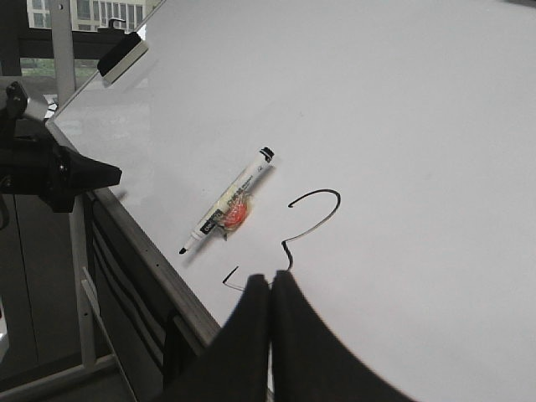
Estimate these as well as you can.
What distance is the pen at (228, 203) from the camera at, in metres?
Roughly 0.405m from the viewpoint.
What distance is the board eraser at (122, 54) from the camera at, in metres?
Roughly 0.808m from the viewpoint.
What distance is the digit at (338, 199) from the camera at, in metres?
Roughly 0.361m from the viewpoint.
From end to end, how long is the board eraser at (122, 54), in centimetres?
Maybe 10.6cm.
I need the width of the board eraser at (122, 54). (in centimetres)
I'd estimate 5.2cm.
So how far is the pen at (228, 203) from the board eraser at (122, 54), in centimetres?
It comes to 55.0cm.
